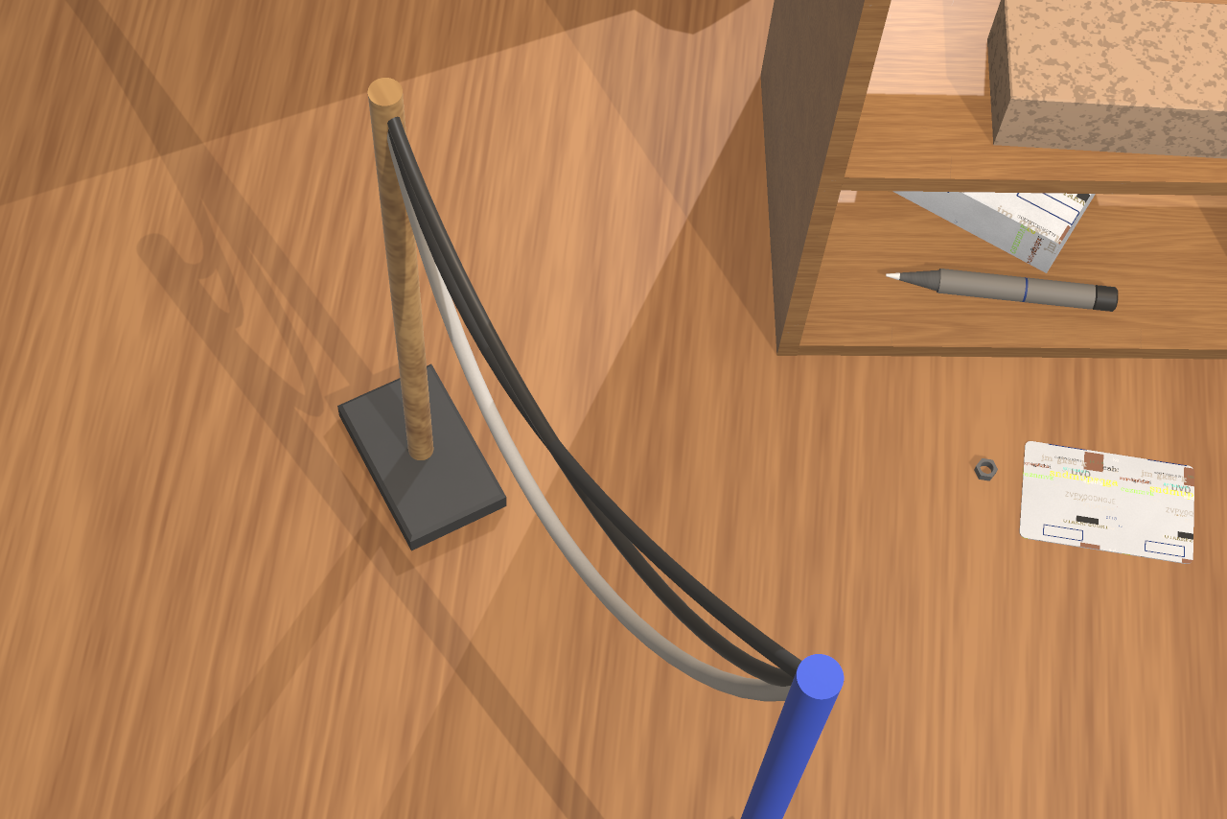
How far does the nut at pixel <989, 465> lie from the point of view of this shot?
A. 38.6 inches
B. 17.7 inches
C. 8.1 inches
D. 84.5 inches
A
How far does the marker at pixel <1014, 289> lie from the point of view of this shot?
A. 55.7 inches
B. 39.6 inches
B
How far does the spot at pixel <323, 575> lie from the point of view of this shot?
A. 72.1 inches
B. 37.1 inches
B
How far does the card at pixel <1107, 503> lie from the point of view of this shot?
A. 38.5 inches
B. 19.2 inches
A
